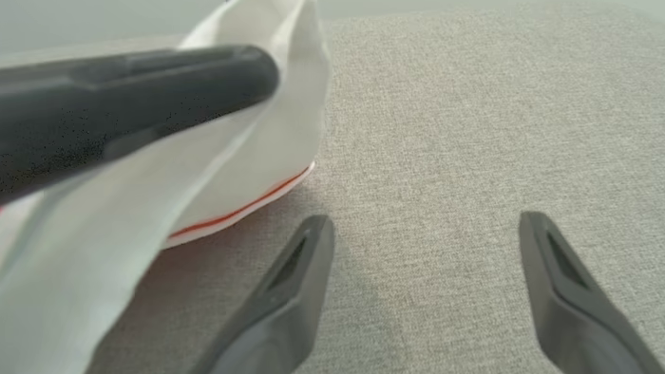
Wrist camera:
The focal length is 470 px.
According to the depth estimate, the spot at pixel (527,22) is 38.2cm from the camera.
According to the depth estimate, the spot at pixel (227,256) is 21.2cm from the camera.
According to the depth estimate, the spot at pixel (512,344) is 16.7cm from the camera.
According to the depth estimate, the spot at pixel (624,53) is 32.5cm from the camera.
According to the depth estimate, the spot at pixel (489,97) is 28.6cm from the camera.
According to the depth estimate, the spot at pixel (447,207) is 21.9cm from the camera.
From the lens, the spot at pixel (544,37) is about 35.2cm away.
